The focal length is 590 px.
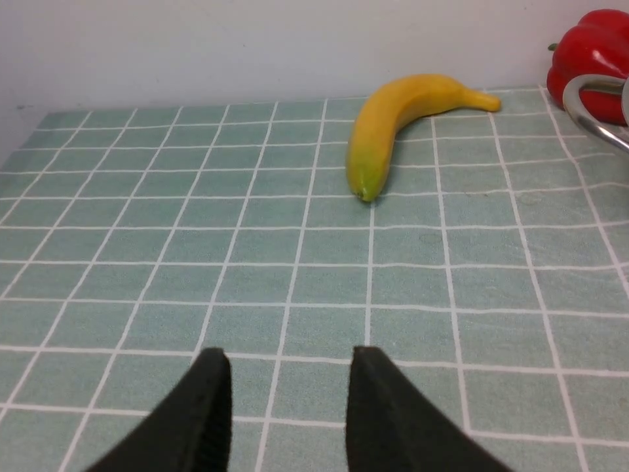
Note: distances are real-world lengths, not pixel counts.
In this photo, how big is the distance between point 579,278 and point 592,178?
106 mm

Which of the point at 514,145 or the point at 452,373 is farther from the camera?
the point at 514,145

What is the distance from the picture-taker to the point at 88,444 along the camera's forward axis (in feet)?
0.914

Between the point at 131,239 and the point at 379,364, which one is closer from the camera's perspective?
the point at 379,364

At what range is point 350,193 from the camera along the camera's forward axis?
431 millimetres

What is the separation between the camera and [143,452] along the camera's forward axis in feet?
0.248

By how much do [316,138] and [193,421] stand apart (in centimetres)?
42.7

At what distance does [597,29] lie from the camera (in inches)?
18.24

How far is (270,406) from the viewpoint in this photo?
29.0cm

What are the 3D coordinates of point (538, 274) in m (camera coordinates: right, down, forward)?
(0.129, 0.022, 0.352)

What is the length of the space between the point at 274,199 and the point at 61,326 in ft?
0.559

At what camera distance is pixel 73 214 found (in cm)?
43.5

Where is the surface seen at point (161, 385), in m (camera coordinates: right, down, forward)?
(-0.080, 0.078, 0.304)

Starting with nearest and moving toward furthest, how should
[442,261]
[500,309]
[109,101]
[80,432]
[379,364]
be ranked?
1. [379,364]
2. [80,432]
3. [500,309]
4. [442,261]
5. [109,101]

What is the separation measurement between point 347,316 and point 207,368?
237 mm

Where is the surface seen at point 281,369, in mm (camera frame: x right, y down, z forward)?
(-17, 70, 308)

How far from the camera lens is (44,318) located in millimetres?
349

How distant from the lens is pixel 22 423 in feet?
0.951

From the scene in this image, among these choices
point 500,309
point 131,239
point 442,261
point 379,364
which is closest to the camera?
point 379,364

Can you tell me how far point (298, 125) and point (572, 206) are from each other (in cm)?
23.0

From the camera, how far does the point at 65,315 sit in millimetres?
350

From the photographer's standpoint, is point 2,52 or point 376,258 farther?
point 2,52

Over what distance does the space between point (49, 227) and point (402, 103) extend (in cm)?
28.4
